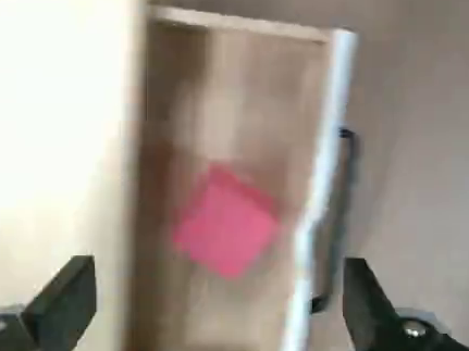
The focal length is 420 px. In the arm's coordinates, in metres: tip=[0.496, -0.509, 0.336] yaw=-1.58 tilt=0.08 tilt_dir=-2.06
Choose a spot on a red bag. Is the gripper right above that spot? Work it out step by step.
Red bag: pixel (226, 220)
Spot straight below the gripper: (221, 131)
Offset right in the image: about 0.003 m
Offset up in the image: about -0.050 m
Image right, in the arm's axes = (cos(yaw), sin(yaw)) = (cos(-1.58), sin(-1.58)) = (-0.009, -1.000)
Image up, in the arm's axes = (-sin(yaw), cos(yaw)) = (1.000, -0.009)
Move = offset right * image right + offset up * image up = 0.003 * (-0.009, -1.000) + (-0.050) * (1.000, -0.009) = (-0.050, -0.003) m
New position = tip + move = (0.496, -0.509) + (-0.050, -0.003) = (0.446, -0.512) m
Distance to move = sqrt((-0.050)^2 + (-0.003)^2) = 0.050 m
Lined up (within 0.02 m)? 0.050 >= 0.02, so no
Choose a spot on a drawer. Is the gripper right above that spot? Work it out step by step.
Drawer: pixel (231, 338)
Spot straight below the gripper: (221, 131)
Offset right in the image: about 0.007 m
Offset up in the image: about -0.239 m
Image right, in the arm's axes = (cos(yaw), sin(yaw)) = (cos(-1.58), sin(-1.58)) = (-0.009, -1.000)
Image up, in the arm's axes = (-sin(yaw), cos(yaw)) = (1.000, -0.009)
Move = offset right * image right + offset up * image up = 0.007 * (-0.009, -1.000) + (-0.239) * (1.000, -0.009) = (-0.239, -0.005) m
New position = tip + move = (0.496, -0.509) + (-0.239, -0.005) = (0.257, -0.514) m
Distance to move = sqrt((-0.239)^2 + (-0.005)^2) = 0.239 m
Lined up (within 0.02 m)? 0.239 >= 0.02, so no
